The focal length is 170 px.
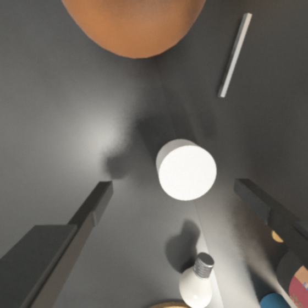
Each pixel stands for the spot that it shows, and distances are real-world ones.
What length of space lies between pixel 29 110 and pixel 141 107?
76 mm

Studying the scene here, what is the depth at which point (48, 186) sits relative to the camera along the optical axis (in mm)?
127

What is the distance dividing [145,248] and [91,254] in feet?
0.156

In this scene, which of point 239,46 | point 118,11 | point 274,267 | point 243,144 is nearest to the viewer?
point 118,11

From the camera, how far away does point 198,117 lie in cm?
12.0

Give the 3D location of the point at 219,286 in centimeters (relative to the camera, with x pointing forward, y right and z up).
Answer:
(16.3, 6.4, -13.0)

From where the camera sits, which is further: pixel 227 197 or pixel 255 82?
pixel 227 197

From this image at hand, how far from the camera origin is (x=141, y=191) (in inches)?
5.22

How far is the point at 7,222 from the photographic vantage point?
132 millimetres

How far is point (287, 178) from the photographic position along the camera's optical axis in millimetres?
138

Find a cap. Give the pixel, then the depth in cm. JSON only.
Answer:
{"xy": [185, 169], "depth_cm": 10.3}

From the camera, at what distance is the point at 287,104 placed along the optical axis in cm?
12.2

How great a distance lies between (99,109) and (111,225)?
0.307 feet

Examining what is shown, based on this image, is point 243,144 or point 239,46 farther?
point 243,144

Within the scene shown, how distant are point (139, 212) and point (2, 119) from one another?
118 mm

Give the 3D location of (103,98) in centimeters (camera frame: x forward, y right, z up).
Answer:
(11.4, -3.4, 3.8)

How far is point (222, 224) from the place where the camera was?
0.145 m

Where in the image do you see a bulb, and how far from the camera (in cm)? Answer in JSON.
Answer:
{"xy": [197, 282], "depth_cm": 13.2}

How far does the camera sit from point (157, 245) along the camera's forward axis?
14.7 cm
